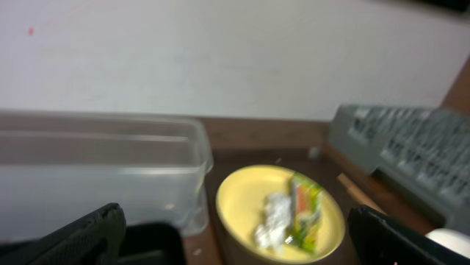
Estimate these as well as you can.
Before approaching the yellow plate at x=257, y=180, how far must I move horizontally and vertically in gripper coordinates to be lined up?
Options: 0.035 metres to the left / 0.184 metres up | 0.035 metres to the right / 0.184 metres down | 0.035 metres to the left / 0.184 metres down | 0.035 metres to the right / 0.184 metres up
0.035 metres to the right / 0.184 metres down
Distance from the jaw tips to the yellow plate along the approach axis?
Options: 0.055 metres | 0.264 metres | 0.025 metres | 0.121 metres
0.264 metres
